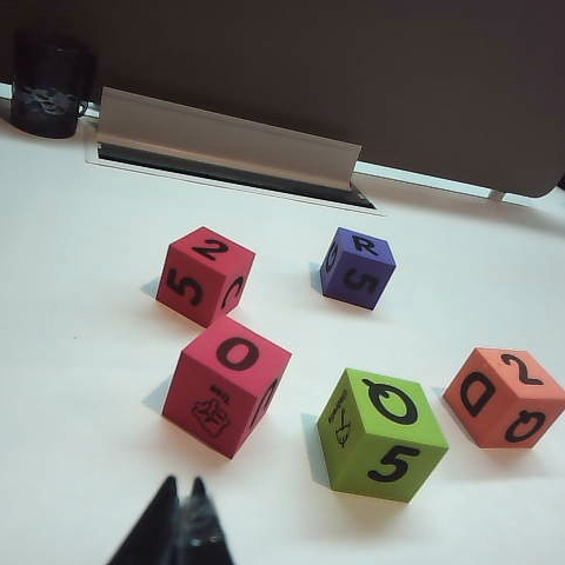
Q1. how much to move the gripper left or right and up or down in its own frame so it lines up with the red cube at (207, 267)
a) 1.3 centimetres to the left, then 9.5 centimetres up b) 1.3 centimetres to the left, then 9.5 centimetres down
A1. b

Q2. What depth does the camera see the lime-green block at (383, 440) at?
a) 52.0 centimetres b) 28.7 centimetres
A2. b

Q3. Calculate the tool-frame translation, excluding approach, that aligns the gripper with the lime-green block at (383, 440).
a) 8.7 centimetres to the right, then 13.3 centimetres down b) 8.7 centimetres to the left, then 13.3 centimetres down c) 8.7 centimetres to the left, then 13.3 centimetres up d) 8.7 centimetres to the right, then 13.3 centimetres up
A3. a

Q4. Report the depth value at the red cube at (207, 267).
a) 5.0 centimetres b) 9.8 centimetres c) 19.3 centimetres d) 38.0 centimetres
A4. d

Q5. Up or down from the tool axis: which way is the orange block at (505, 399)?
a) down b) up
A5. a

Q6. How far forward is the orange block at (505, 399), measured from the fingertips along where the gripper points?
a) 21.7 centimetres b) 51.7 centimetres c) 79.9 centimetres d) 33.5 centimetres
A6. a

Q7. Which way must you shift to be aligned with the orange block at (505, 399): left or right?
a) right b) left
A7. a

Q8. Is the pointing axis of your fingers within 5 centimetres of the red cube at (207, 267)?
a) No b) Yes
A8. a

